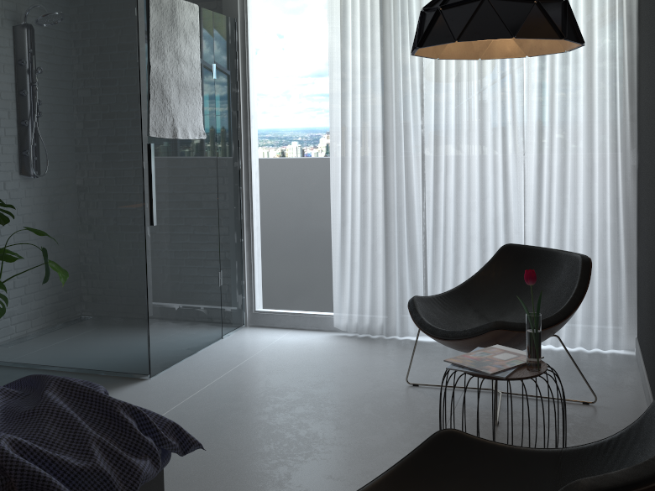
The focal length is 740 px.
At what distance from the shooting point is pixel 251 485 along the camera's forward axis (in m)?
2.81

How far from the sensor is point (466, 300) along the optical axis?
3949 mm

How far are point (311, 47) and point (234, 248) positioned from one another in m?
1.43

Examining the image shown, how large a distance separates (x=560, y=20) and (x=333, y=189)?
2.56 m

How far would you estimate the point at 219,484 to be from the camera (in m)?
2.82

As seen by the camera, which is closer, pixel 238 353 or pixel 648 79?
pixel 648 79

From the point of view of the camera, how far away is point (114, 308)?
411 cm

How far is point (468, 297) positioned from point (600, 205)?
103 cm

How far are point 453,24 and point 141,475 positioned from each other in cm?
162

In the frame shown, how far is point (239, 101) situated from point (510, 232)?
1989 millimetres

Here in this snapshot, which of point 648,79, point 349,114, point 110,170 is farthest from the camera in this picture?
point 349,114

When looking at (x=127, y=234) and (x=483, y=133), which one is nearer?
(x=127, y=234)

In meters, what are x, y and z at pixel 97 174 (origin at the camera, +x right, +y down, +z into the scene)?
(-1.25, -0.39, 4.03)

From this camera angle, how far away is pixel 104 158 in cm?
400

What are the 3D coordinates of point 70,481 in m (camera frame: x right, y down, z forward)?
(-0.58, 0.53, 1.72)

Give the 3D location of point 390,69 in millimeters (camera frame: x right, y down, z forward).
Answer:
(399, -1108, 4589)

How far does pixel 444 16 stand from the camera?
2.40 metres

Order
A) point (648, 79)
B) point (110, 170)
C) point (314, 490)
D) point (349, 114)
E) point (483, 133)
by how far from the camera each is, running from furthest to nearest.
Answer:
point (349, 114)
point (483, 133)
point (110, 170)
point (648, 79)
point (314, 490)

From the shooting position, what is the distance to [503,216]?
4454 mm

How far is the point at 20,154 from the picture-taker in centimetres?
418

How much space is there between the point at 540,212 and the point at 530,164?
0.30 m

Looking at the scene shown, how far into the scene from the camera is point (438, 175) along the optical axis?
453cm

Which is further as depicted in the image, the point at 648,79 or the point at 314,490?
the point at 648,79
